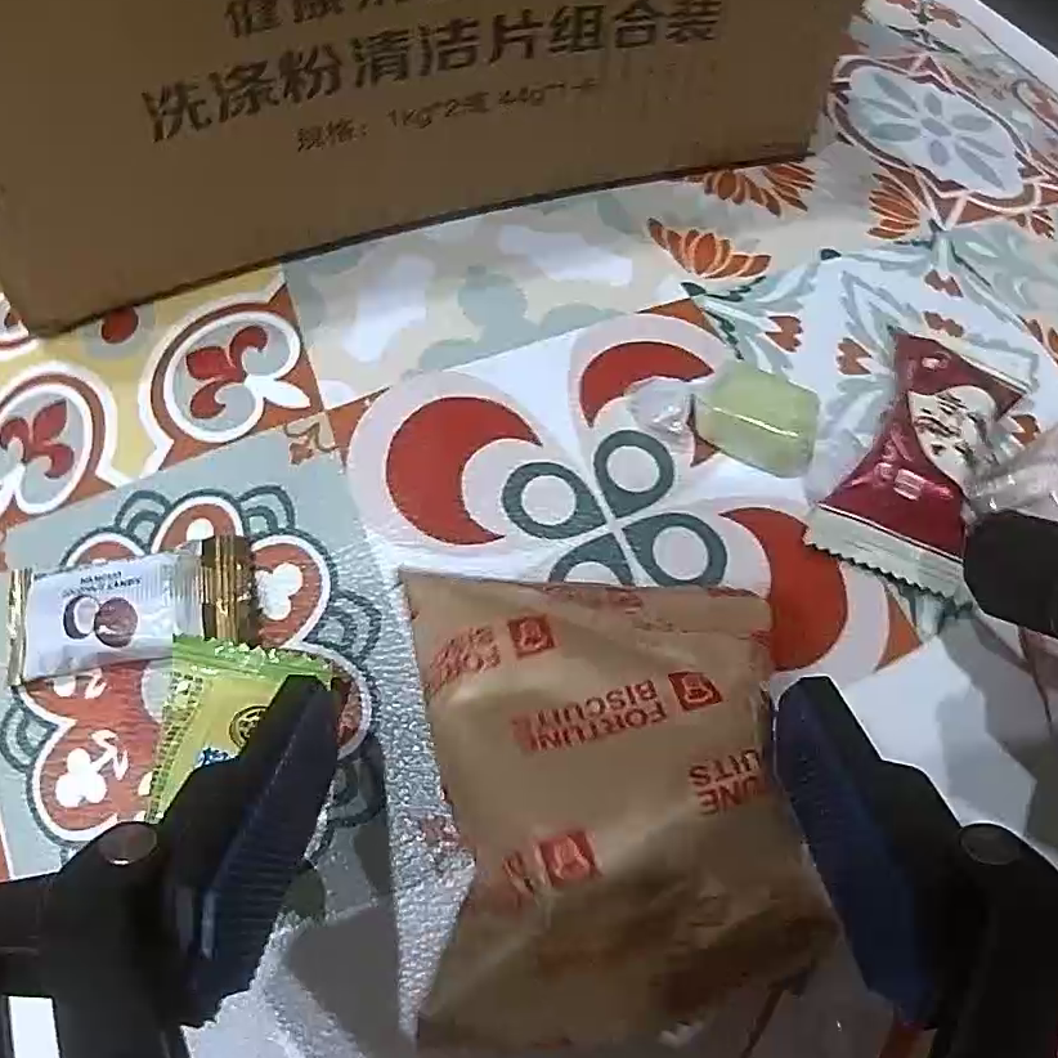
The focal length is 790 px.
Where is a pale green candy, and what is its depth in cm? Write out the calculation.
Position in the image: (753, 415)
Endpoints: (695, 392), (813, 440)
Apparent span = sqrt((813 - 695)^2 + (440 - 392)^2) = 127 px
Physical span ≈ 2.7 cm
Depth = focal length * physical span / apparent span = 790 * 2.7 / 127 = 16.8 cm
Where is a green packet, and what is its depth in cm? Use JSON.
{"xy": [224, 687], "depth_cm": 12.6}
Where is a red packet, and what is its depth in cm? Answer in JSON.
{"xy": [896, 512], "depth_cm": 14.2}
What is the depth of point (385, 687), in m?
0.137
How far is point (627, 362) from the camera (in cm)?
17.6
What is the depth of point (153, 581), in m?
0.133
